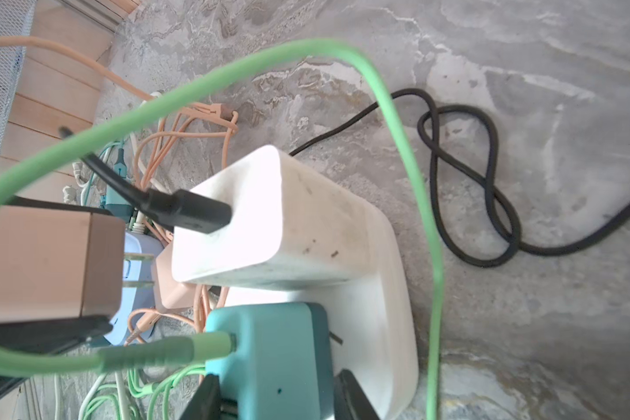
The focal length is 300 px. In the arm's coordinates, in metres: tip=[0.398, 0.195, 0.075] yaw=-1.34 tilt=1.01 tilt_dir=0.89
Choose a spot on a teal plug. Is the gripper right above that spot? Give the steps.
Teal plug: at (281, 401)
Going straight down, the gripper lands at: (268, 390)
Offset right in the image ≈ 0.006 m
Offset up in the image ≈ -0.002 m
Image right, in the arm's axes = (cos(yaw), sin(yaw)) = (cos(-1.34), sin(-1.34)) = (0.229, -0.973)
Image up, in the arm's axes = (-sin(yaw), cos(yaw)) = (0.973, 0.229)
Move = offset right × image right + offset up × image up = 0.006 × (0.229, -0.973) + (-0.002) × (0.973, 0.229) = (-0.001, -0.006) m
New position = tip + move = (0.398, 0.195) + (-0.001, -0.006) = (0.397, 0.189) m
Distance to move = √((-0.001)² + (-0.006)²) = 0.006 m
Lined up (within 0.02 m)? 0.006 < 0.02, so yes
